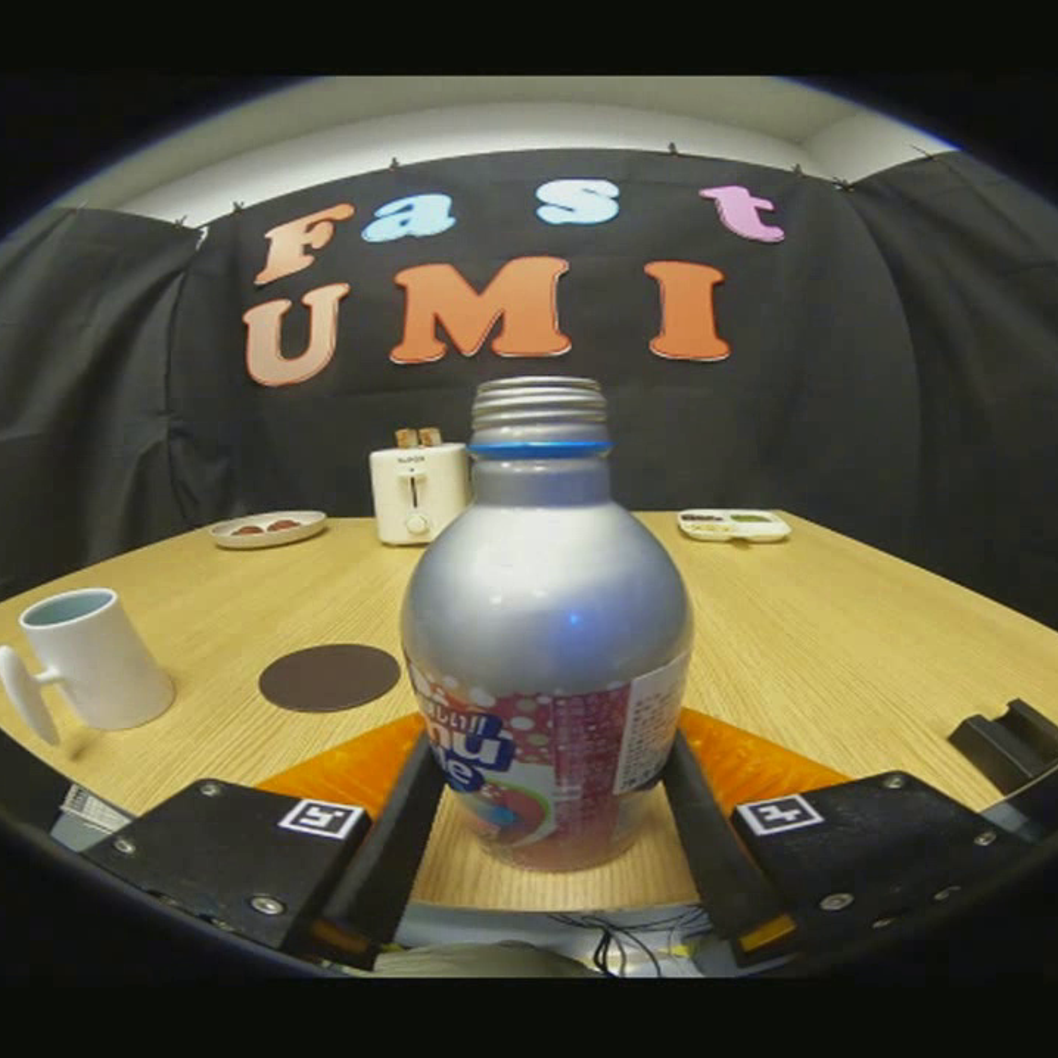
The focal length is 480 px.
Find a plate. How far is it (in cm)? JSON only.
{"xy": [311, 522], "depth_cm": 75.6}
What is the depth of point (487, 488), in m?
0.10
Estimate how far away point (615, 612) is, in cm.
9.0
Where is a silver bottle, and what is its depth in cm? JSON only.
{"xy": [547, 621], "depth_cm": 8.8}
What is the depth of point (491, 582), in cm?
9.2
